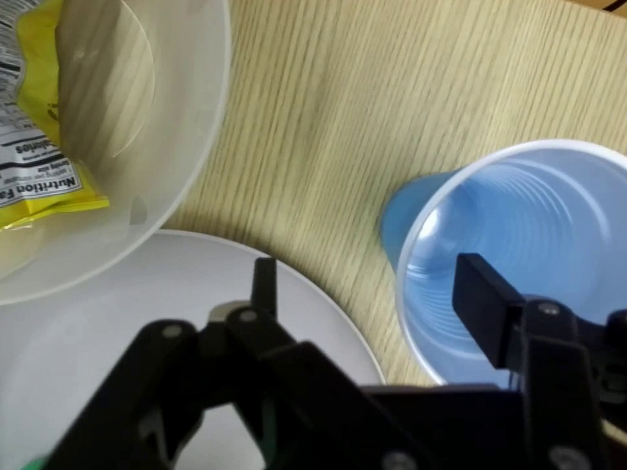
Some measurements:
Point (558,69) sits 27.3 cm from the camera.
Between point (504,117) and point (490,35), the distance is 4.4 cm.
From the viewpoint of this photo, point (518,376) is 11.6 cm away.
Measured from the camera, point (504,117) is 27.5 cm away.
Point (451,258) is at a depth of 27.6 cm.
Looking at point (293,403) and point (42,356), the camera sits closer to point (293,403).
